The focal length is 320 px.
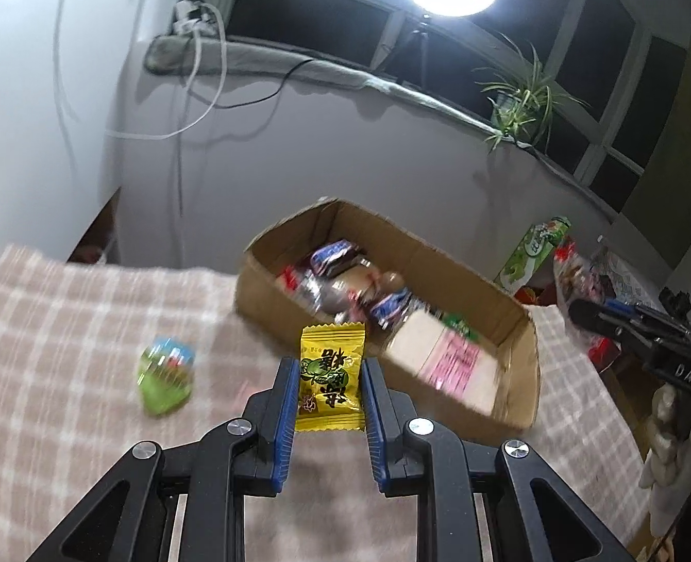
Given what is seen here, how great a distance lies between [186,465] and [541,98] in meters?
0.903

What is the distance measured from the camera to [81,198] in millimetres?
374

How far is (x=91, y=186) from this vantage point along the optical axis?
1.323ft

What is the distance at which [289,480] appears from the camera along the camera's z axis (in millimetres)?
172

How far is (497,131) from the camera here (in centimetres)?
63.2

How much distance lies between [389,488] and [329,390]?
1.93 inches

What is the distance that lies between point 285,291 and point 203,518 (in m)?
0.169

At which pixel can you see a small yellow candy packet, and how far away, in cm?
(332, 378), 11.3 cm

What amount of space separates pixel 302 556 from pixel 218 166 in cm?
64.6

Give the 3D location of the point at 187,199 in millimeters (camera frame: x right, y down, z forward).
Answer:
(-341, -179, 612)

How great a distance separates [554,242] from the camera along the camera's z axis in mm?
798

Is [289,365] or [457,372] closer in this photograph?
[289,365]

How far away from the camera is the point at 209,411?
0.187m

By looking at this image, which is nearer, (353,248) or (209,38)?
(353,248)

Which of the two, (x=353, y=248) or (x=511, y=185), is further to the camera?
(x=511, y=185)

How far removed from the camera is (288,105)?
533 mm

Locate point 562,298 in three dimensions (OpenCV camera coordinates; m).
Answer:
(0.144, 0.011, 0.174)

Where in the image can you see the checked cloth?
(53, 354)

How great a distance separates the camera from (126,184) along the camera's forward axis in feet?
1.795

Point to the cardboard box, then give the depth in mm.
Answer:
(517,354), 283 mm
